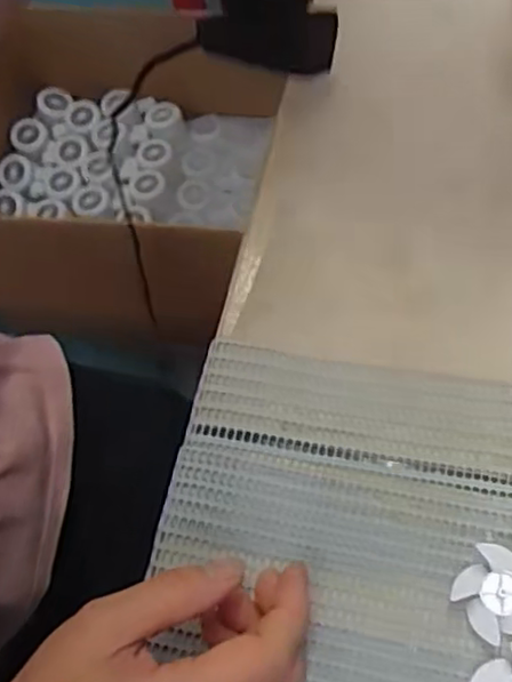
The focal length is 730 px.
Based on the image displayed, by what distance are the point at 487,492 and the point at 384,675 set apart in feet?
0.30

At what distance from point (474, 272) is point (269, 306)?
10.7cm

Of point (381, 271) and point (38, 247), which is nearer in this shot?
point (381, 271)

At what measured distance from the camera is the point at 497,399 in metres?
0.34

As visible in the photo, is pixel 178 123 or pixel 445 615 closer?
pixel 445 615

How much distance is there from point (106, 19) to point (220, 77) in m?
0.17

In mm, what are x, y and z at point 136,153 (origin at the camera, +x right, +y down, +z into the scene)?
(-177, -279, 1151)

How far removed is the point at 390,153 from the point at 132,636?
0.28m

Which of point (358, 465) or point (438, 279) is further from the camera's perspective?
point (438, 279)

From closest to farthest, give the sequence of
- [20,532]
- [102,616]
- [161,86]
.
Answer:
[102,616]
[20,532]
[161,86]

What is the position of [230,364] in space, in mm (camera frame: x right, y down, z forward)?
(-12, 12, 361)

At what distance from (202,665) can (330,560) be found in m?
0.09

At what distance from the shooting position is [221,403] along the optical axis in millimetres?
352

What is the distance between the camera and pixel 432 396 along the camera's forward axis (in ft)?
1.12

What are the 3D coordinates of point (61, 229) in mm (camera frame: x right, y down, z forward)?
(-235, -134, 931)

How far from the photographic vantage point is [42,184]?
115.2 cm

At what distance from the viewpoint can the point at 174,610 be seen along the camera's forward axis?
0.27 metres

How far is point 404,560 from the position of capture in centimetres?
31.2

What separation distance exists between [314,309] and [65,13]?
34.03 inches

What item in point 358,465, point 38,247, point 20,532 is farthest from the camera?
point 38,247

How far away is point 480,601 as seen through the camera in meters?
0.29

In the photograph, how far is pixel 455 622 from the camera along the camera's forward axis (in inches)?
11.72

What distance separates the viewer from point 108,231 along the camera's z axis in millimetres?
926
